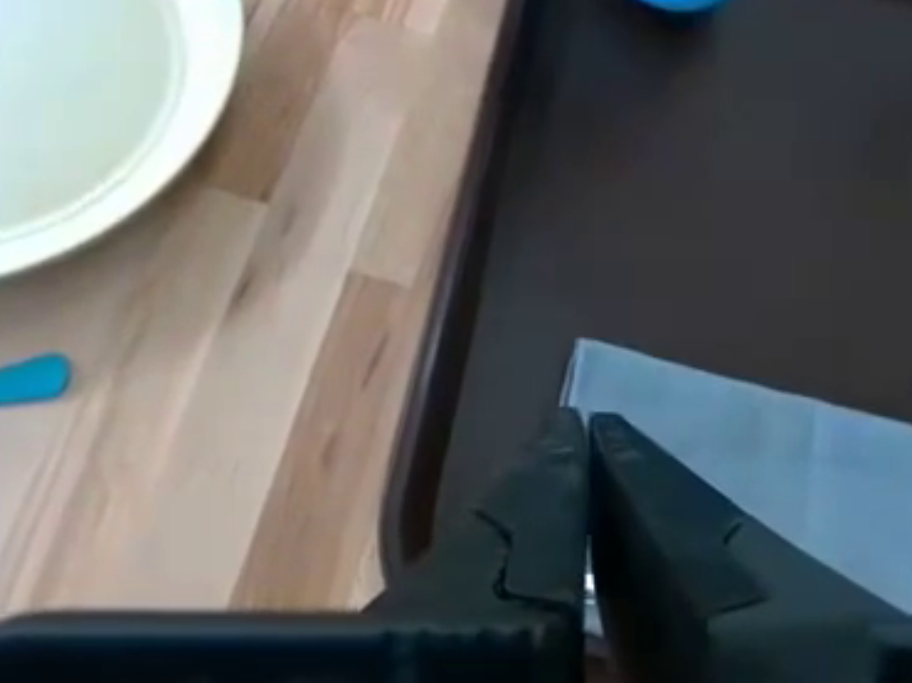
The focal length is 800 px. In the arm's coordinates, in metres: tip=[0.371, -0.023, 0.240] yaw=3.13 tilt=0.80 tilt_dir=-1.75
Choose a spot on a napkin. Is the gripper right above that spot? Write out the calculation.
Napkin: at (839, 491)
Spot straight below the gripper: (446, 609)
Error right in the image ≈ 0.172 m
Error up in the image ≈ 0.051 m
Image right, in the arm's axes = (cos(yaw), sin(yaw)) = (cos(3.13), sin(3.13)) = (-1.000, 0.012)
Image up, in the arm's axes = (-sin(yaw), cos(yaw)) = (-0.012, -1.000)
Move = error right × image right + error up × image up = 0.172 × (-1.000, 0.012) + 0.051 × (-0.012, -1.000) = (-0.173, -0.049) m
Goal = tip + move = (0.371, -0.023) + (-0.173, -0.049) = (0.198, -0.072) m
Distance to move = √((-0.173)² + (-0.049)²) = 0.180 m
Lined up (within 0.02 m)? 0.180 ≥ 0.02, so no
